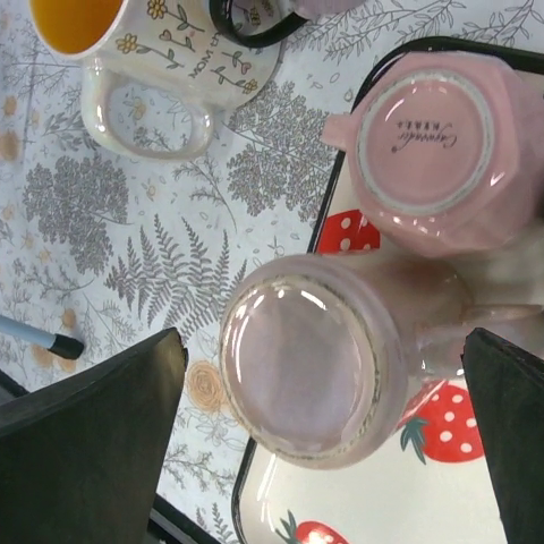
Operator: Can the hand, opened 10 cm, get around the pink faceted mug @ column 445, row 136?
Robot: Yes.
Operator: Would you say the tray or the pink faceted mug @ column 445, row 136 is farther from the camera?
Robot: The tray.
